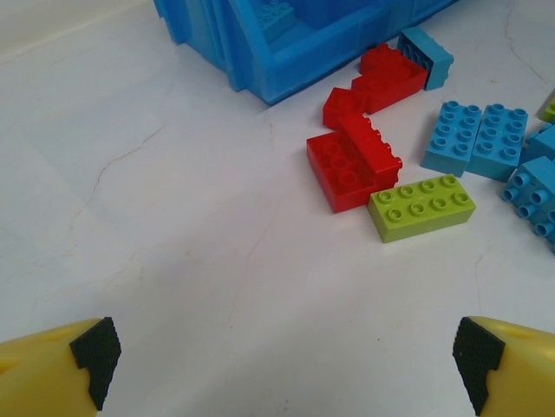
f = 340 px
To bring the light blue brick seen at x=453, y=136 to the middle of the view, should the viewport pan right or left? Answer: right
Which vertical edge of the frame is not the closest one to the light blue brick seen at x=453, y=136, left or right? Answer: left
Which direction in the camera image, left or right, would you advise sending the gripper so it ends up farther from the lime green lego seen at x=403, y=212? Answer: left
